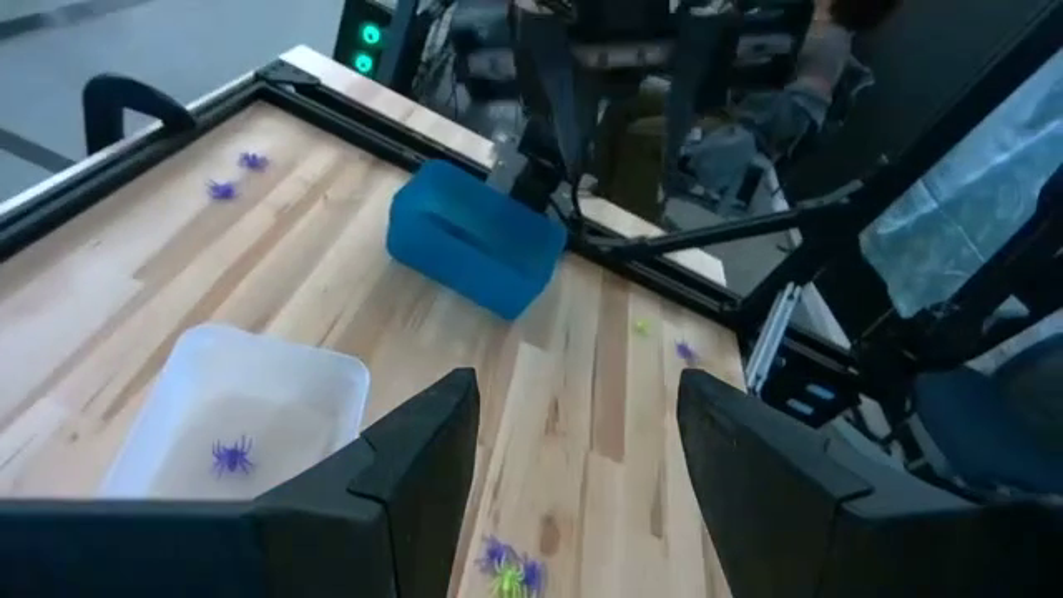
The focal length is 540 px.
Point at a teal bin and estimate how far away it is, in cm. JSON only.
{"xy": [455, 243], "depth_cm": 54.9}
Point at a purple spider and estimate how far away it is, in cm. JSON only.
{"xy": [230, 455], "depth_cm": 37.8}
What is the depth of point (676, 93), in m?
0.257
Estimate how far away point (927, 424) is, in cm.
168.8
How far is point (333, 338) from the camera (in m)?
0.486
